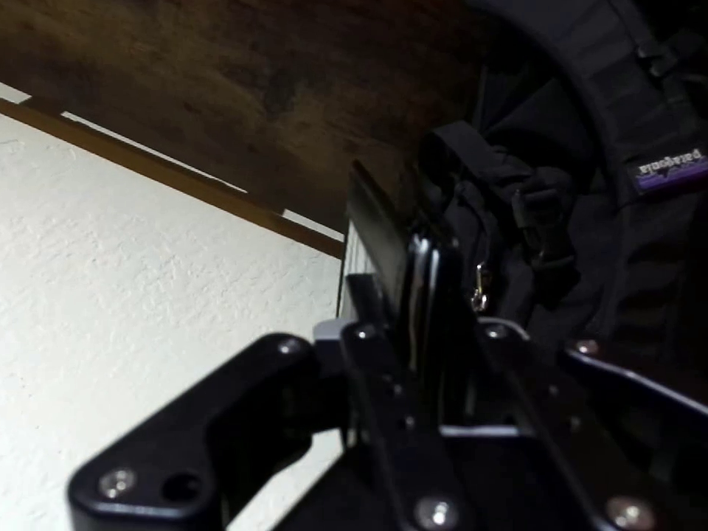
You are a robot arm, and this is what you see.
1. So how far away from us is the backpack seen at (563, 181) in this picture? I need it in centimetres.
30.3 centimetres
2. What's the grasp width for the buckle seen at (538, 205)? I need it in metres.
0.023 metres
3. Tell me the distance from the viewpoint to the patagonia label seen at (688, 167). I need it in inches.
10.6 inches
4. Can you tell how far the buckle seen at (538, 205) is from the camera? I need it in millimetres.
287 millimetres
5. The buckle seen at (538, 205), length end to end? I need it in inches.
1.7 inches
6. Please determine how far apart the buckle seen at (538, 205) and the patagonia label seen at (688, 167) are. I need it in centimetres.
7.1 centimetres
